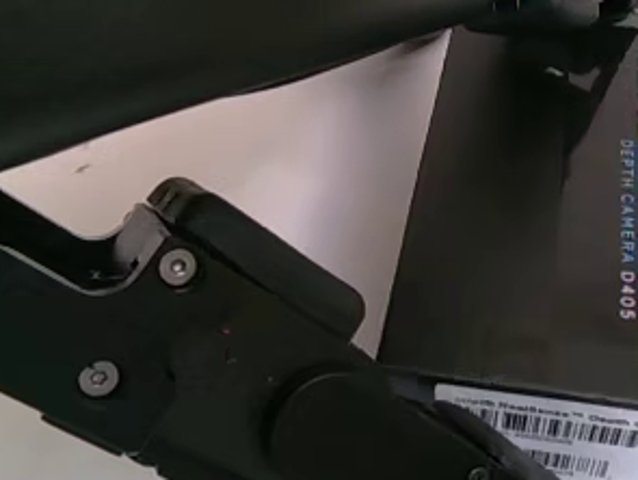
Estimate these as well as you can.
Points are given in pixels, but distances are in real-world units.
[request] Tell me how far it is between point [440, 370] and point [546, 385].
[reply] about 0.5 in
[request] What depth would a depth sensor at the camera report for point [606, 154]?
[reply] about 4.6 in
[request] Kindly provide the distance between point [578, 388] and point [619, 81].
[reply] about 2.1 in
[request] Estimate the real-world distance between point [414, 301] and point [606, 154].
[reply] about 1.5 in
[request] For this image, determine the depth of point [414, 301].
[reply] about 4.1 in
